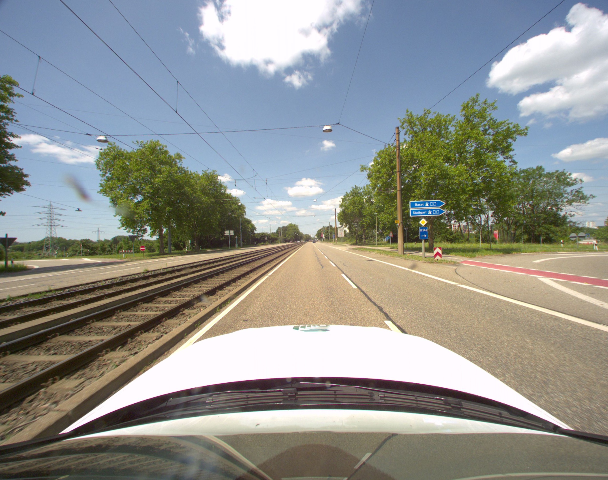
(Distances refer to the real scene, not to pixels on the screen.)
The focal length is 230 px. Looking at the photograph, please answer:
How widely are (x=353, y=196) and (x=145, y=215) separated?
4178 centimetres

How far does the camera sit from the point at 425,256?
18.0 m

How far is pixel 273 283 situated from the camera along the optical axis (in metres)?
8.11

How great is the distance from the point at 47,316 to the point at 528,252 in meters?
30.8

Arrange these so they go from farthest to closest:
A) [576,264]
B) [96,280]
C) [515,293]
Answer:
[576,264], [96,280], [515,293]

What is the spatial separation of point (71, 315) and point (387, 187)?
25.8 m

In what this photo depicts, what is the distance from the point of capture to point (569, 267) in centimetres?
1135

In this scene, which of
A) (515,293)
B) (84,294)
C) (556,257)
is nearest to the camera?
(515,293)

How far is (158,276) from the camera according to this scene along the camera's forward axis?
11.3 m

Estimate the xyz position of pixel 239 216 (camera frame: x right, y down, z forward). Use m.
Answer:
(-20.98, -6.53, 68.97)

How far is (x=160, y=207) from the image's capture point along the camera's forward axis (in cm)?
3125

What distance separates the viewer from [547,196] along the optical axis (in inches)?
1681

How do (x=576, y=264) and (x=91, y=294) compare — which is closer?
(x=91, y=294)

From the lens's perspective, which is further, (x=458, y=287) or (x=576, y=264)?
(x=576, y=264)

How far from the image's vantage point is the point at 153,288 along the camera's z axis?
24.9 ft

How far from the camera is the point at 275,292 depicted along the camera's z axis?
6.67 meters

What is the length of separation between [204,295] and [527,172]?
2367 inches

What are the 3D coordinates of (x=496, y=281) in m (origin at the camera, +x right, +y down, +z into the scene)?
(6.47, 1.46, 7.80)

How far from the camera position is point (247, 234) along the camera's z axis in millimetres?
78705

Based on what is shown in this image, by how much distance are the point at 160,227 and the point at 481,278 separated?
40385 mm

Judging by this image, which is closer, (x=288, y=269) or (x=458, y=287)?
(x=458, y=287)

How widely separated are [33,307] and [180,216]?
121 ft

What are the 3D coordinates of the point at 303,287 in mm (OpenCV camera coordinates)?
(-157, 1581, 7447)
